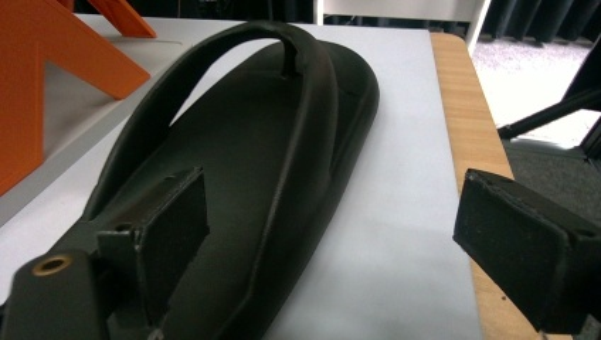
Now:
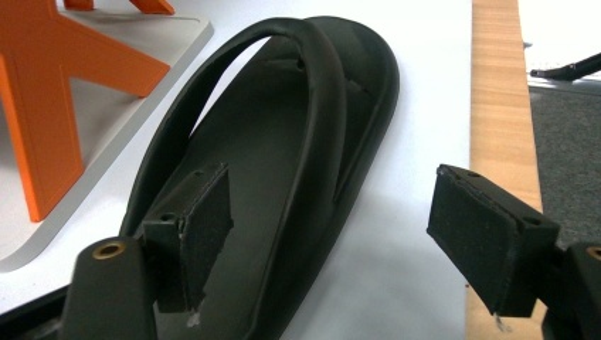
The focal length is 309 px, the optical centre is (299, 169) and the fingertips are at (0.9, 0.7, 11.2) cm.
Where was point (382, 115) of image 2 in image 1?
[367, 110]
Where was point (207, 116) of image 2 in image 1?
[187, 113]
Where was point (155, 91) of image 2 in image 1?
[133, 95]
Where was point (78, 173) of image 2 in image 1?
[34, 165]
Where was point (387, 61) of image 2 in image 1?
[367, 71]
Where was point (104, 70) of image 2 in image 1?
[83, 60]
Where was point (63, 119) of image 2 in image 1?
[29, 104]
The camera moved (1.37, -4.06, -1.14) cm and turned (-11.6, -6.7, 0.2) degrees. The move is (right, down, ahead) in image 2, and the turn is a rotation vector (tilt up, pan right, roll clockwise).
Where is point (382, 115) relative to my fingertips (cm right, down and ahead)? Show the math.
In image 1: (367, 110)
Lens distortion: small
With the camera's turn undone = (367, 110) rotated by (11.6, 6.7, -0.2) degrees = (412, 38)
Parallax in y = 38 - 115 = -77 px
Pixels from centre = 38 - 169 = -131 px
Depth = (focal length * move down - pixels from centre * move ahead) / parallax = (309 * (-4.06) - (-131) * (-1.14)) / (-77) = (-1254.54 - 149.34) / (-77) = -1403.88 / (-77) = 18.2 cm
Right of the camera = (x - centre x) * depth / focal length = (382 - 299) * 18.2 / 309 = 4.9 cm
Down from the camera = (y - centre y) * depth / focal length = (115 - 169) * 18.2 / 309 = -3.2 cm
Offset = (right, down, depth) - fingertips = (4.9, -3.2, 18.2) - (0.9, 0.7, 11.2) = (4.0, -3.9, 7.0) cm
Between the fingers? no
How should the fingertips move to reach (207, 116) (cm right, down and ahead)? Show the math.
In image 1: (187, 113)
Lens distortion: small
With the camera's turn undone = (187, 113) rotated by (11.6, 6.7, -0.2) degrees = (221, 49)
Parallax in y = 49 - 116 = -67 px
Pixels from centre = 49 - 169 = -120 px
Depth = (focal length * move down - pixels from centre * move ahead) / parallax = (309 * (-4.06) - (-120) * (-1.14)) / (-67) = (-1254.54 - 136.8) / (-67) = -1391.34 / (-67) = 20.8 cm
Right of the camera = (x - centre x) * depth / focal length = (207 - 299) * 20.8 / 309 = -6.2 cm
Down from the camera = (y - centre y) * depth / focal length = (116 - 169) * 20.8 / 309 = -3.6 cm
Offset = (right, down, depth) - fingertips = (-6.2, -3.6, 20.8) - (0.9, 0.7, 11.2) = (-7.1, -4.3, 9.6) cm
Between the fingers? no
